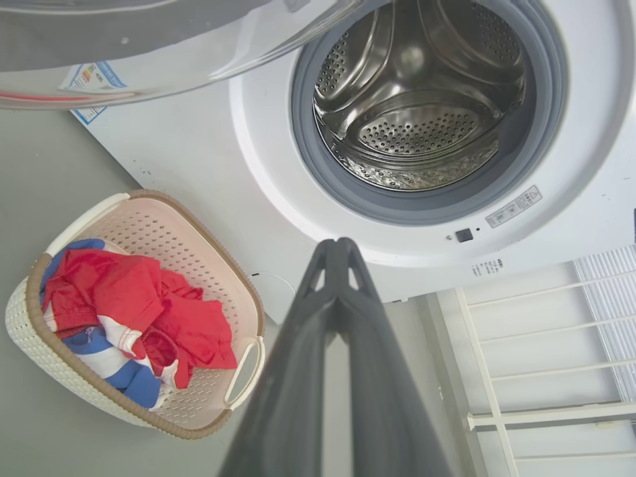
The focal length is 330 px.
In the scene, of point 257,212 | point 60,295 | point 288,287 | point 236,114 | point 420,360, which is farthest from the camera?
point 420,360

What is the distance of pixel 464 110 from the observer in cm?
75.8

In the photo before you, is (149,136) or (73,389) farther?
(149,136)

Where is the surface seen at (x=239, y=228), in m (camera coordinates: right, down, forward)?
(-0.141, -0.017, 0.593)

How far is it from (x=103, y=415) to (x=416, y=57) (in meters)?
0.872

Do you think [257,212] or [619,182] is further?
[257,212]

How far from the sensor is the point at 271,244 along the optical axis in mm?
601

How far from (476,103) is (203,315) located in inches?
29.26

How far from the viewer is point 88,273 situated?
43.8cm

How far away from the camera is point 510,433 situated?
173.5 cm

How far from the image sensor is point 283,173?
20.38 inches

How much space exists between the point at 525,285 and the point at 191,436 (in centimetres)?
197.8

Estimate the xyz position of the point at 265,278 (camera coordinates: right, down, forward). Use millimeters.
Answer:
(-106, 82, 670)

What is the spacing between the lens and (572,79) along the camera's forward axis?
1.133 feet

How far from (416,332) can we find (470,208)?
4.492ft

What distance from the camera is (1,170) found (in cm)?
44.3

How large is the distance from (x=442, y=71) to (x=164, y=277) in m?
0.715

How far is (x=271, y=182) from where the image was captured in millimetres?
529

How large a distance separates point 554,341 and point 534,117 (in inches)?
71.97

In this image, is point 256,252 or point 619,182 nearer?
point 619,182

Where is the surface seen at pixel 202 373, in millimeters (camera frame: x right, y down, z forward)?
(-179, 210, 518)

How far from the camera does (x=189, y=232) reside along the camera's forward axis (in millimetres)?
512

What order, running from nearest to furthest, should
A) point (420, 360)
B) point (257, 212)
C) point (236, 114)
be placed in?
point (236, 114), point (257, 212), point (420, 360)
